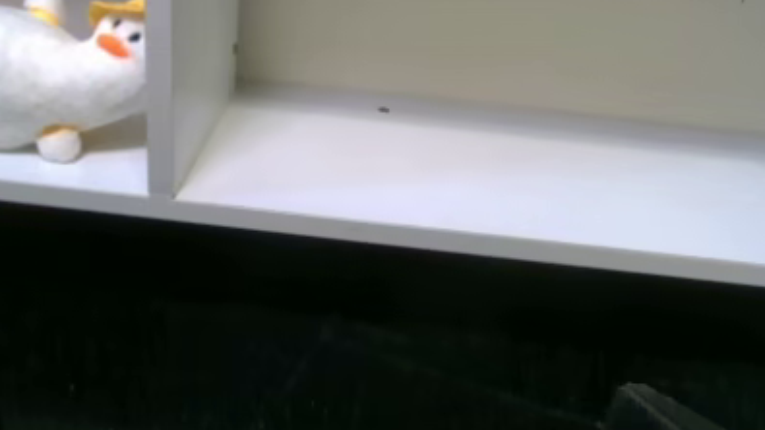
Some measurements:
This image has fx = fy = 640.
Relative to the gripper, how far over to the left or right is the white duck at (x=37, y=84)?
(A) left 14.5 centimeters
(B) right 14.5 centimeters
(A)
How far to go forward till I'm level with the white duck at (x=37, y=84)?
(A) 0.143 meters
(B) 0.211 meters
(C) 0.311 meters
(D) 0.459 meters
(B)
